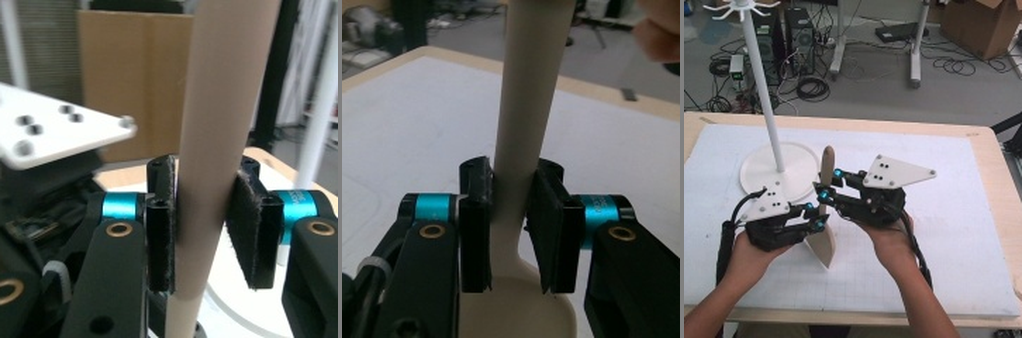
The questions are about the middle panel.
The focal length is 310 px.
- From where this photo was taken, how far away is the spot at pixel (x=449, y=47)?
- 2.521m
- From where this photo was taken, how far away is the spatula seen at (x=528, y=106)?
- 0.082m
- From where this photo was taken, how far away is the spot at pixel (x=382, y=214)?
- 0.274m
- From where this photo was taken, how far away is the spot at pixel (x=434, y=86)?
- 0.489m
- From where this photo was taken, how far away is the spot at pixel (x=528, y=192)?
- 0.100m
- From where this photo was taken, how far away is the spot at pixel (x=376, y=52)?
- 2.197m
